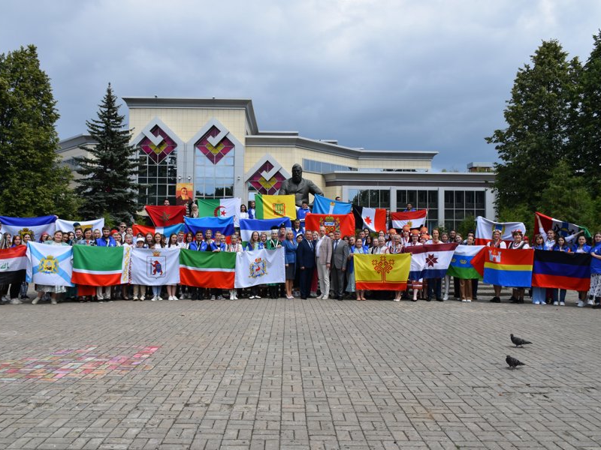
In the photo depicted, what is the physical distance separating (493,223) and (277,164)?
46219 mm

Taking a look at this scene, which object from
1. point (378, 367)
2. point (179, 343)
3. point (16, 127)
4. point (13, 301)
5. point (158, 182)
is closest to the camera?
point (378, 367)

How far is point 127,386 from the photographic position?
5.72 meters

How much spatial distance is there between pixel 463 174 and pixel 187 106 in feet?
122

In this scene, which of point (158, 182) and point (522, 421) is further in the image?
point (158, 182)

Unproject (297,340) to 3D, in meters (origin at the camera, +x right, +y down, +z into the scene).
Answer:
(-0.05, 2.02, 8.53)

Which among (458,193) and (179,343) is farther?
(458,193)

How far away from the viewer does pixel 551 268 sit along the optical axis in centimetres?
1502

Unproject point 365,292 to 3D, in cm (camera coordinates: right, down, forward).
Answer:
(221, 229, 1672)

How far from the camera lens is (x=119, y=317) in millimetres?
11128

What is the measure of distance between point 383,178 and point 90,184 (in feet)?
126

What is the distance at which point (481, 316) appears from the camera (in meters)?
11.9

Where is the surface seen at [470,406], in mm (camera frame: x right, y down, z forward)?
(1795, 1923, 5206)

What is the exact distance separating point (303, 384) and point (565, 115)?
126 ft

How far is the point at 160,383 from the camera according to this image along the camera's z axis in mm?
5853

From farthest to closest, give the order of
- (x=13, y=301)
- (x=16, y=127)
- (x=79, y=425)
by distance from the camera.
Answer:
1. (x=16, y=127)
2. (x=13, y=301)
3. (x=79, y=425)

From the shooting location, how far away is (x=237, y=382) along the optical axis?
596cm

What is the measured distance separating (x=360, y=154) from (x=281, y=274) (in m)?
62.0

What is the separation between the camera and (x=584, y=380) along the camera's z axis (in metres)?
6.29

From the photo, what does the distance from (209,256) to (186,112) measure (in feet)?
164

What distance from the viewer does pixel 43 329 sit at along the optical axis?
370 inches

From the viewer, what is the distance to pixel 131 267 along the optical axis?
14.9 m

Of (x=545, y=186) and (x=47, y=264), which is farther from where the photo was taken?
(x=545, y=186)
